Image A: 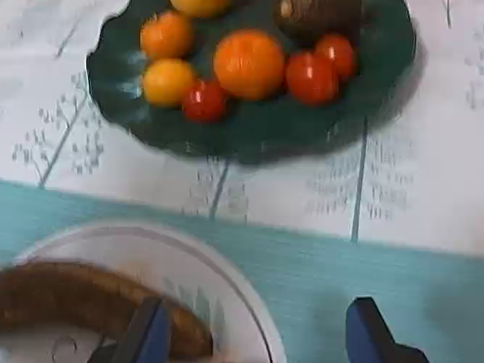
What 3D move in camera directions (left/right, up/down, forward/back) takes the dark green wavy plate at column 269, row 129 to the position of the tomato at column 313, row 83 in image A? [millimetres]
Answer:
right by 27 mm, up by 28 mm, back by 4 mm
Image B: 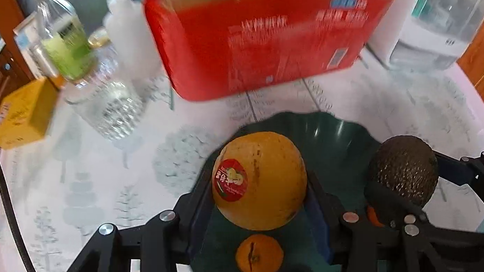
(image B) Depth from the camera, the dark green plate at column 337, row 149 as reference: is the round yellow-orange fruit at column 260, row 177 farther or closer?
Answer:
closer
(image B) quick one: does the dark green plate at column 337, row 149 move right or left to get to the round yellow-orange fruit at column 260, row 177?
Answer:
left
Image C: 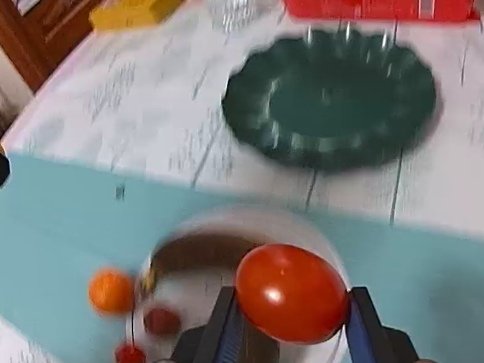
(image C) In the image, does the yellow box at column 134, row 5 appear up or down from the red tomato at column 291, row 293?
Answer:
up
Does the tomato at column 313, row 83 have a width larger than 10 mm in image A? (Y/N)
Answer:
Y
